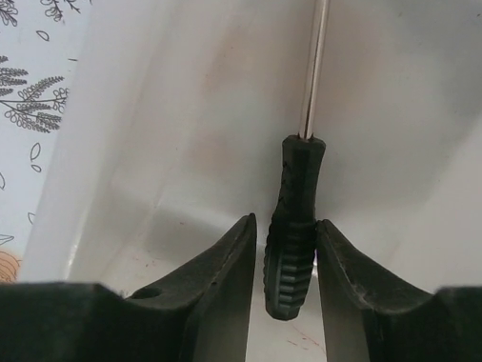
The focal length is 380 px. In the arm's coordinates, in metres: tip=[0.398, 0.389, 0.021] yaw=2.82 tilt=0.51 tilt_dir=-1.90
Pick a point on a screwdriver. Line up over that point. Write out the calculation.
Screwdriver: pixel (293, 227)
Going straight down, the gripper lands at: (285, 225)
Gap right in the image ≈ 0.004 m
Gap up in the image ≈ 0.004 m
Image right, in the arm's axes = (cos(yaw), sin(yaw)) = (cos(2.82), sin(2.82)) = (-0.949, 0.316)
Image up, in the arm's axes = (-sin(yaw), cos(yaw)) = (-0.316, -0.949)
Move = gap right · image right + gap up · image up = 0.004 · (-0.949, 0.316) + 0.004 · (-0.316, -0.949) = (-0.005, -0.003) m
Target = tip + move = (0.398, 0.389) + (-0.005, -0.003) = (0.393, 0.386) m
Length of the move = √((-0.005)² + (-0.003)²) = 0.006 m
Lined up to begin with (within 0.02 m)? 0.006 < 0.02, so yes
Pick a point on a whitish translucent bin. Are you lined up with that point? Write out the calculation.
Whitish translucent bin: pixel (440, 141)
Going straight down, the gripper lands at: (285, 225)
Gap right in the image ≈ 0.061 m
Gap up in the image ≈ 0.033 m
Image right, in the arm's axes = (cos(yaw), sin(yaw)) = (cos(2.82), sin(2.82)) = (-0.949, 0.316)
Image up, in the arm's axes = (-sin(yaw), cos(yaw)) = (-0.316, -0.949)
Move = gap right · image right + gap up · image up = 0.061 · (-0.949, 0.316) + 0.033 · (-0.316, -0.949) = (-0.068, -0.012) m
Target = tip + move = (0.398, 0.389) + (-0.068, -0.012) = (0.330, 0.377) m
Length of the move = √((-0.068)² + (-0.012)²) = 0.069 m
Lined up (within 0.02 m)? 0.069 ≥ 0.02, so no
